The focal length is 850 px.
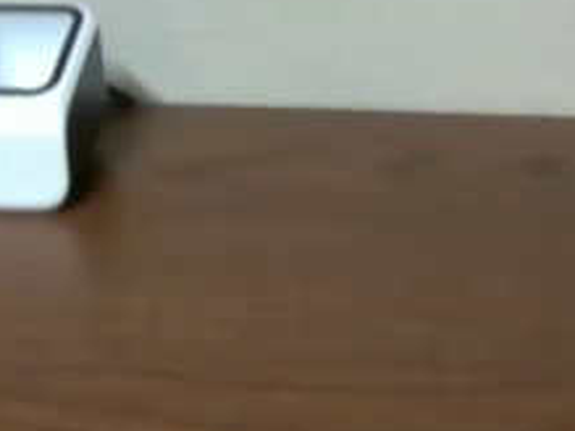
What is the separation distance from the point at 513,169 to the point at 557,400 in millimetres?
215

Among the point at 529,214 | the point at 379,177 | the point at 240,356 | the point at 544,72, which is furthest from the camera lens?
the point at 544,72

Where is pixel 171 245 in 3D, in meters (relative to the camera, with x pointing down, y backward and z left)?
(0.017, -0.466, 0.061)

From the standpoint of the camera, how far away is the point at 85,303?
0.422m

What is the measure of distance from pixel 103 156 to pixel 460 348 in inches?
11.21

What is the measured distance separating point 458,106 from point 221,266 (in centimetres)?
24.8

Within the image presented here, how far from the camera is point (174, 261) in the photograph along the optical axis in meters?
0.452

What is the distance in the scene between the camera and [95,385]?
0.369 metres

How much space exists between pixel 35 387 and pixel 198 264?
0.366ft

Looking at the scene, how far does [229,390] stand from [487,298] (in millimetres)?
137

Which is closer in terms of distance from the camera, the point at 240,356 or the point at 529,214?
the point at 240,356

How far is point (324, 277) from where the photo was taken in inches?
17.14

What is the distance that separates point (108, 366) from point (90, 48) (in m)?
0.218

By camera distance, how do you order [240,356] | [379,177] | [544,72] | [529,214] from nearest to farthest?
[240,356], [529,214], [379,177], [544,72]

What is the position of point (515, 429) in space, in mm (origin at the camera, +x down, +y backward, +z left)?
(86, -336, -93)

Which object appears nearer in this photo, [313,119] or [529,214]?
[529,214]

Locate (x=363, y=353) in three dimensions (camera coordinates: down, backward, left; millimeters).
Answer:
(62, -381, -35)

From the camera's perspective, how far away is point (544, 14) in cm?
56.7

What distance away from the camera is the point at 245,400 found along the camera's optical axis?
357 mm

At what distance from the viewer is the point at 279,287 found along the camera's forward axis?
427mm

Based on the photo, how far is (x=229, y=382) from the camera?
367mm

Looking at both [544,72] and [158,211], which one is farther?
[544,72]

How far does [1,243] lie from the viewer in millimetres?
474
